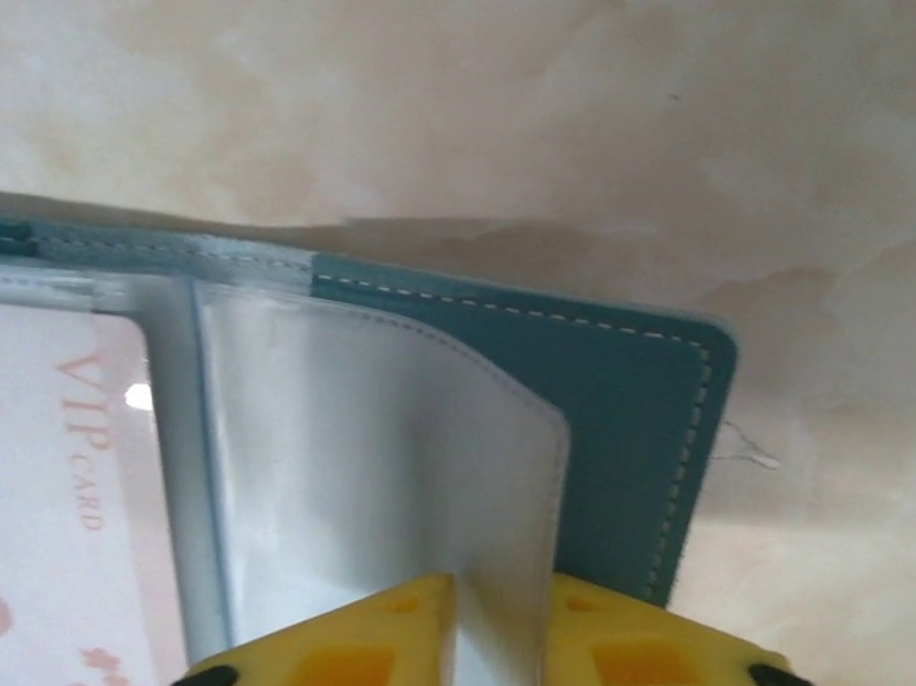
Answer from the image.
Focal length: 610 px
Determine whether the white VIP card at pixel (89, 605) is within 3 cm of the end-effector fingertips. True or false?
false

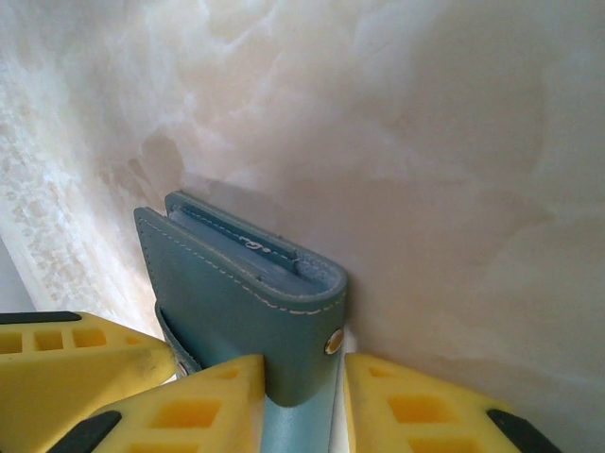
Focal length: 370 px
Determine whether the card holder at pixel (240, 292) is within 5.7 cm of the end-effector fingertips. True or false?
true

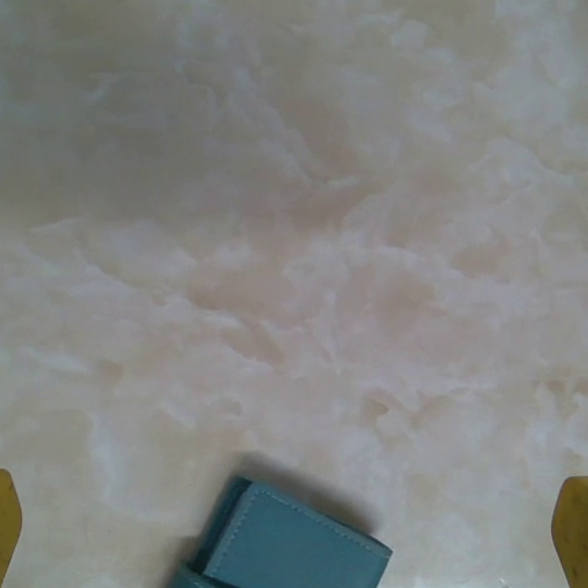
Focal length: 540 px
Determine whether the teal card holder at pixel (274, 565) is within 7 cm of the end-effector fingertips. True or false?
false

